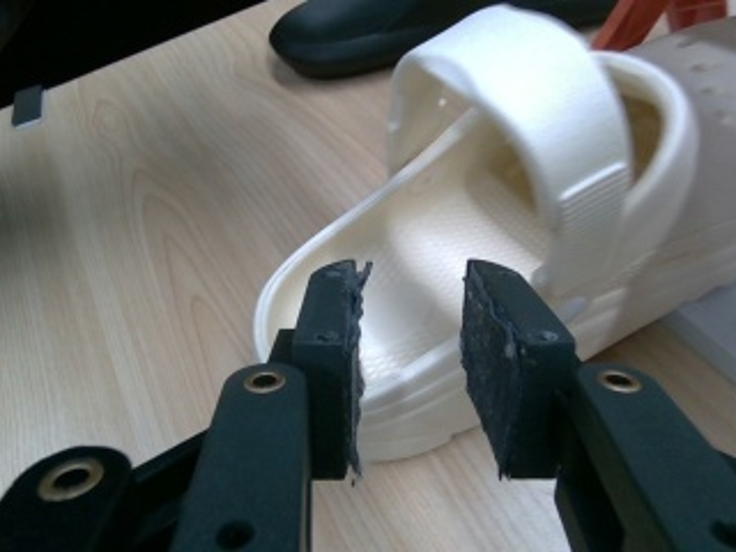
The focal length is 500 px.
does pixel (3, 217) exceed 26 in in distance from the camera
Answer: No
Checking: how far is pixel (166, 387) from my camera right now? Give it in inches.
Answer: 8.8 in
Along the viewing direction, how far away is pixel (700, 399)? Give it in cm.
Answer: 18.9 cm
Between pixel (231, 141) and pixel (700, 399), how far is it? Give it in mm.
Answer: 284 mm
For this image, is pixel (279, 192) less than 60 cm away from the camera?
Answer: Yes
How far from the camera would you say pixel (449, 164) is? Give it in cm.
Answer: 18.9 cm
